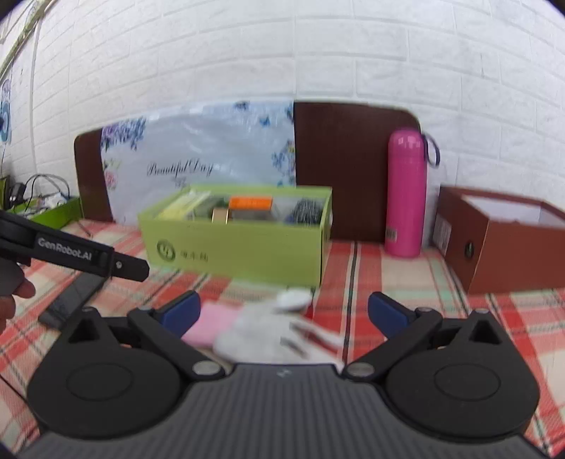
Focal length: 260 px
> How far is the green box @ (240, 247) from where the picture was taken in m? Digits only.
0.334
> Could you work out the distance between pixel (455, 174) and the black phone @ (74, 297) in m? Digits only.
0.670
> the camera and the pink bottle @ (406, 194) more than 0.63 m apart? Write 1 for yes and 0 for no.
0
> I want the one farther from the camera, pixel (130, 49) or the black phone @ (74, 297).
pixel (130, 49)
